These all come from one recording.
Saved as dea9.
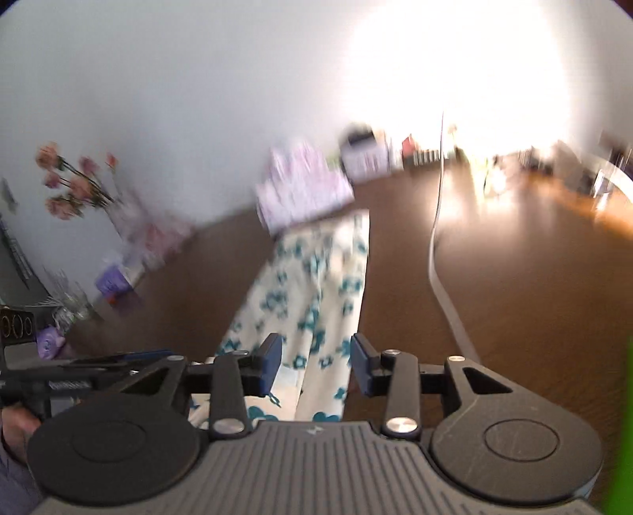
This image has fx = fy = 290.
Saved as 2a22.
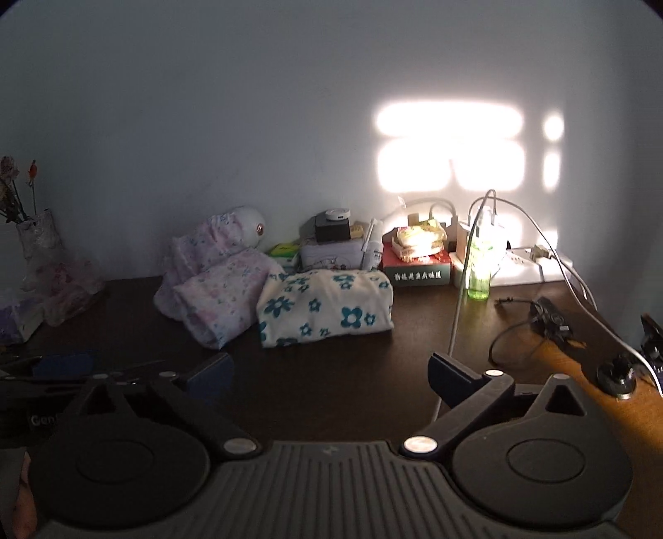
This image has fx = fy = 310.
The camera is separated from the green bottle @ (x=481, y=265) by 40.3 cm.
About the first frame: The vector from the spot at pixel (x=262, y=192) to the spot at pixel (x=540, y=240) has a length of 44.7 cm.
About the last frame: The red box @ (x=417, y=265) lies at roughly 44.6 cm from the camera.
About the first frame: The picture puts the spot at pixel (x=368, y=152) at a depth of 57.2 cm.
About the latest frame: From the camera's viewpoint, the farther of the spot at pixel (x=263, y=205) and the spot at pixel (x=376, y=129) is the spot at pixel (x=263, y=205).
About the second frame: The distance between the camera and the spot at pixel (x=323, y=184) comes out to 51.0 cm.
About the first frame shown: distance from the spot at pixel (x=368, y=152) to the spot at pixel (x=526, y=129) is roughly 33.4 cm
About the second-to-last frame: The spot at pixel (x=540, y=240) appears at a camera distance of 23.5 cm.
